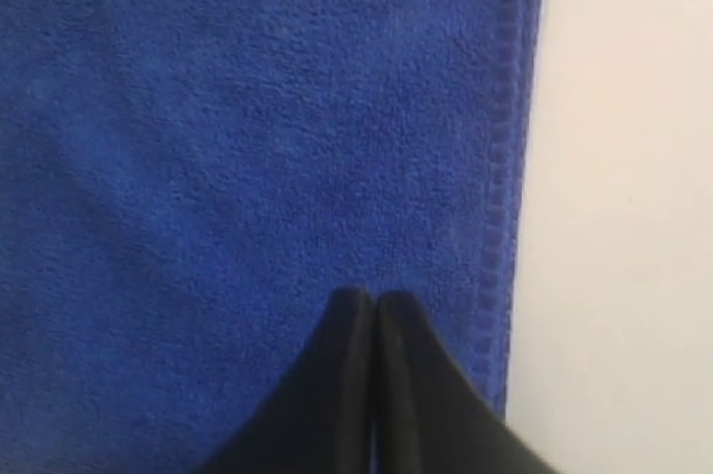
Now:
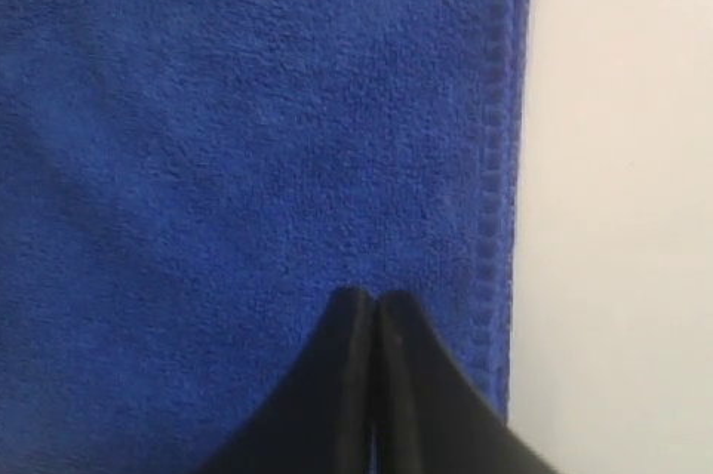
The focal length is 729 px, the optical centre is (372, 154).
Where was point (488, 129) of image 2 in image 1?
[493, 166]
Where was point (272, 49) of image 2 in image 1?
[290, 82]
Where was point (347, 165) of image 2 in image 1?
[359, 195]
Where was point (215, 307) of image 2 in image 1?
[230, 326]
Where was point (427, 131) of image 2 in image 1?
[436, 165]
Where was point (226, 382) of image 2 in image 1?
[238, 398]
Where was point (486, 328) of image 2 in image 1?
[486, 356]
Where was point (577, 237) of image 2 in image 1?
[576, 272]
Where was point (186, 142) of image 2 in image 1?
[206, 168]
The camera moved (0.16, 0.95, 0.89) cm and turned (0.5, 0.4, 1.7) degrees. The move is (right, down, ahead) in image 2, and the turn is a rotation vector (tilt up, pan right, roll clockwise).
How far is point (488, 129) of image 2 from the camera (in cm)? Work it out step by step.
Same point in image 1: (493, 166)
Lens distortion: small
With the camera's turn undone = (493, 166) rotated by (-0.5, -0.4, -1.7) degrees = (488, 169)
Parallax in y = 169 - 129 = 40 px
Pixels from centre = 169 - 154 = 15 px
Depth = (focal length × move down - pixels from centre × move ahead) / parallax = (729 × 0.95 - 15 × 0.89) / 40 = (692.55 - 13.35) / 40 = 679.2 / 40 = 17.0 cm
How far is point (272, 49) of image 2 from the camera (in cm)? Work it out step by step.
Same point in image 1: (290, 82)
Lens distortion: small
With the camera's turn undone = (290, 82) rotated by (-0.5, -0.4, -1.7) degrees = (283, 91)
Parallax in y = 91 - 49 = 42 px
Pixels from centre = 91 - 154 = -63 px
Depth = (focal length × move down - pixels from centre × move ahead) / parallax = (729 × 0.95 - (-63) × 0.89) / 42 = (692.55 - (-56.07)) / 42 = 748.62 / 42 = 17.8 cm
